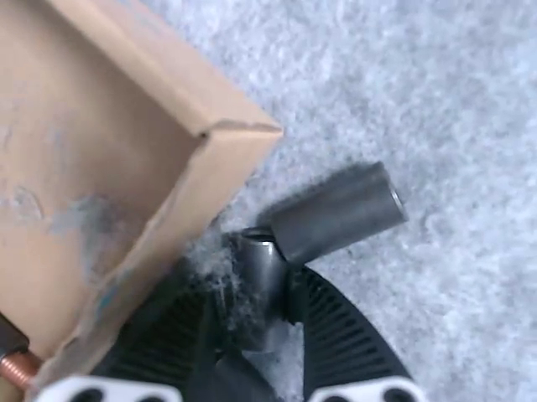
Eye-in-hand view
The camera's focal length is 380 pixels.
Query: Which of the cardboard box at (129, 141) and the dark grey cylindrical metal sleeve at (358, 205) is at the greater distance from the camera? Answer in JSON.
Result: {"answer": "cardboard box"}
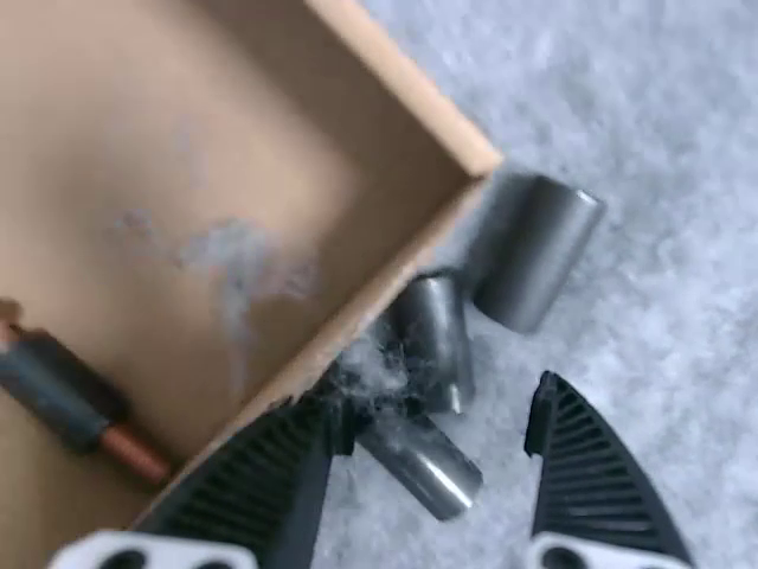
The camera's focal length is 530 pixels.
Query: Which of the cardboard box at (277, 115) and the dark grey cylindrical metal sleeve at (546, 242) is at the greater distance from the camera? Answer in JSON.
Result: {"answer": "cardboard box"}
